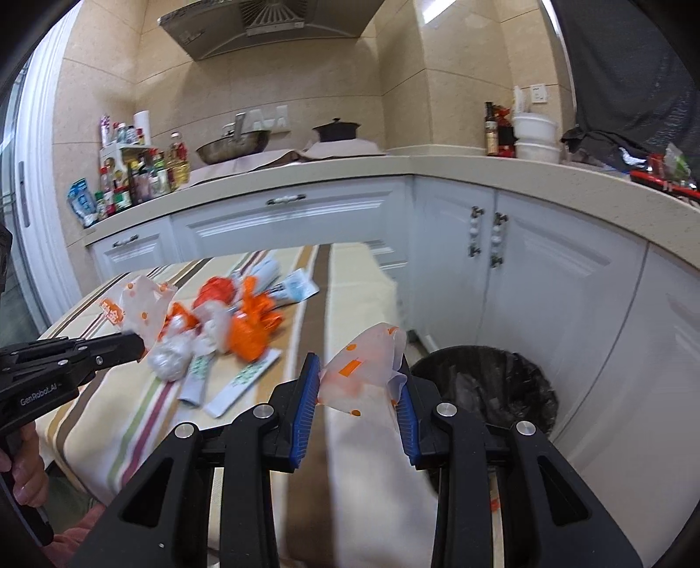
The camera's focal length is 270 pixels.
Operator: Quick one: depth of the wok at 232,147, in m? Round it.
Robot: 0.79 m
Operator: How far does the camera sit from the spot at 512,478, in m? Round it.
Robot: 0.05 m
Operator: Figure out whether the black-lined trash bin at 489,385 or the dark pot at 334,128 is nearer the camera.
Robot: the black-lined trash bin
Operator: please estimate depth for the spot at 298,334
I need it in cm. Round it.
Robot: 28 cm
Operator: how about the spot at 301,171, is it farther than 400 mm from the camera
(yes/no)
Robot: yes
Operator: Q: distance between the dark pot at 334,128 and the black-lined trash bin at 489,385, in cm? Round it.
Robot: 100 cm
